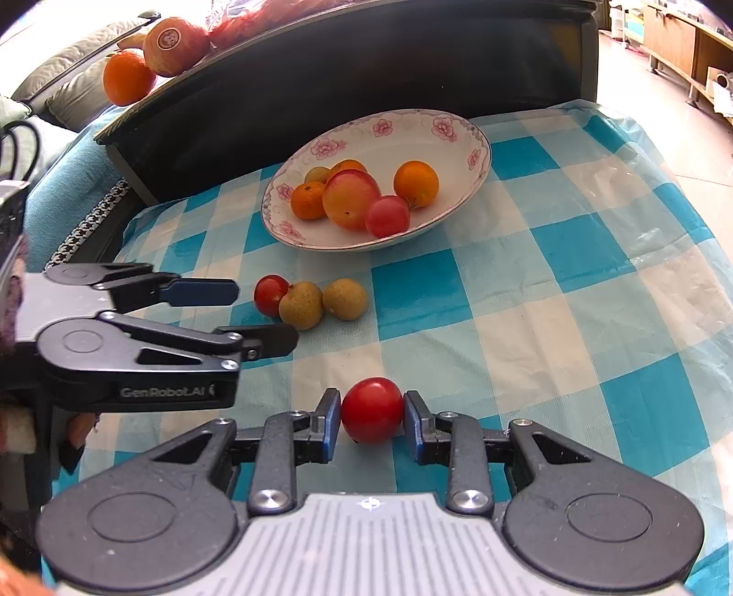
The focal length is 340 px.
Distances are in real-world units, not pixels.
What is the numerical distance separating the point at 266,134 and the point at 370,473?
1.117ft

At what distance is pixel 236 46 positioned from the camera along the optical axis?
237 mm

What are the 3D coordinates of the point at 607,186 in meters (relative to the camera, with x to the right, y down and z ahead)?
(0.178, -0.099, 0.196)

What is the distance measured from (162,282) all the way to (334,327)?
0.110 meters

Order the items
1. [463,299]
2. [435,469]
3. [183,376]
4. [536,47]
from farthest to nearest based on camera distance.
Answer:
[536,47]
[463,299]
[435,469]
[183,376]

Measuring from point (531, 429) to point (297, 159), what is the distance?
0.288 m

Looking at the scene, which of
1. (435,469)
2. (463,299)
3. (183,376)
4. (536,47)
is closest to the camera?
(183,376)

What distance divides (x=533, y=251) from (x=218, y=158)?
35.4 cm

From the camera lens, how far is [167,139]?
340 mm

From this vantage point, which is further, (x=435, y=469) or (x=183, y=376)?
(x=435, y=469)

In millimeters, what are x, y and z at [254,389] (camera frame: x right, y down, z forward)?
(-72, 44, 203)

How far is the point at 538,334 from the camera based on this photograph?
16.7cm

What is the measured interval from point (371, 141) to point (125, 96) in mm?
337

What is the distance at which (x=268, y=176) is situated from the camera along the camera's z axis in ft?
1.108

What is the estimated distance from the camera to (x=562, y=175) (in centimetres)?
21.8

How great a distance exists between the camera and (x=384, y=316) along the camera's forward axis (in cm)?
20.4

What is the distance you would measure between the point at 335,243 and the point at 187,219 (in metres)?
0.225

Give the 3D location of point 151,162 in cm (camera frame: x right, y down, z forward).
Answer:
(-31.3, -22.4, 38.0)

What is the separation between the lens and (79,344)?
0.320 ft

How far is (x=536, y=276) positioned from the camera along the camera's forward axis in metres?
0.184

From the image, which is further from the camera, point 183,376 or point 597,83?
point 597,83

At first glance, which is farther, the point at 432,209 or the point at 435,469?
the point at 432,209

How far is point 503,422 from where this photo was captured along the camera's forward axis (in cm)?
15.1
